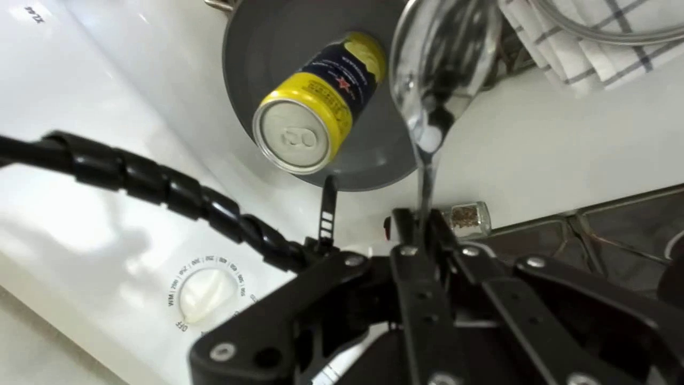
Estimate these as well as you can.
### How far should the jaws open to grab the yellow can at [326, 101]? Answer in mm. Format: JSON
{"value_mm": 55}

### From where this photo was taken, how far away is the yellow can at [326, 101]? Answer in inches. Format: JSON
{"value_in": 9.6}

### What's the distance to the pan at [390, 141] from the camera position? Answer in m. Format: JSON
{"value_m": 0.378}

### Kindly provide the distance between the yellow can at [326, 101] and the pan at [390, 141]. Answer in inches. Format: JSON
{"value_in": 5.7}

